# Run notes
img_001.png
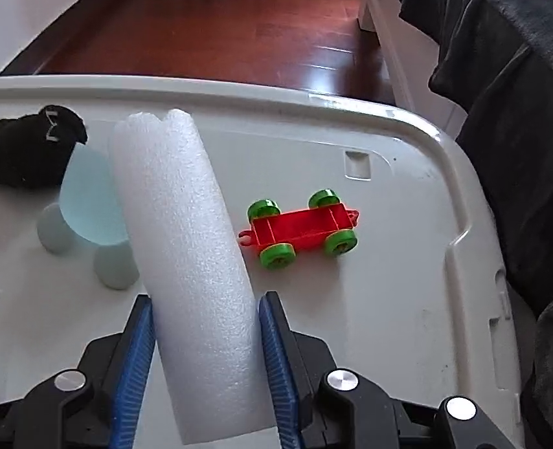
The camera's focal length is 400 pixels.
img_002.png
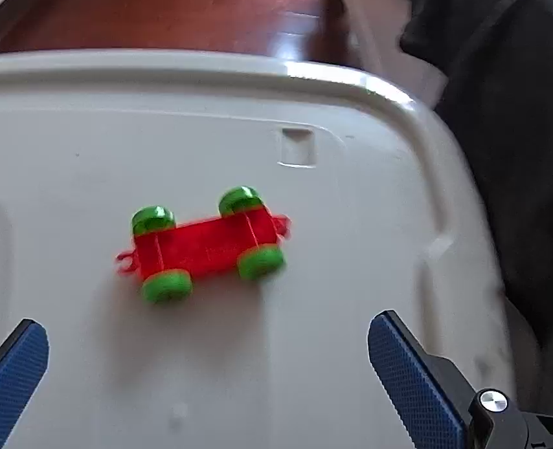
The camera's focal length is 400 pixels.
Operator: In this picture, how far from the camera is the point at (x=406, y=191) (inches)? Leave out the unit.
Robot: 9
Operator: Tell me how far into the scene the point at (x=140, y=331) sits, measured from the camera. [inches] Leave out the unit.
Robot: 6
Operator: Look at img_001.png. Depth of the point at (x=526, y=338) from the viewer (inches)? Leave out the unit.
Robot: 9
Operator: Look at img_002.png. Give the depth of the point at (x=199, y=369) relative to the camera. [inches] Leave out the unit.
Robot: 6
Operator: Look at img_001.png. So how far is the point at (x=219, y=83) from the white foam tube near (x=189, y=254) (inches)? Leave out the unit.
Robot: 10
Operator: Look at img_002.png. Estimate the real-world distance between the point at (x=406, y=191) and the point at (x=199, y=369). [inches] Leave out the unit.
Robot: 6
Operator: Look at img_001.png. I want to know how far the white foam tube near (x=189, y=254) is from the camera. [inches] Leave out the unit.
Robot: 5
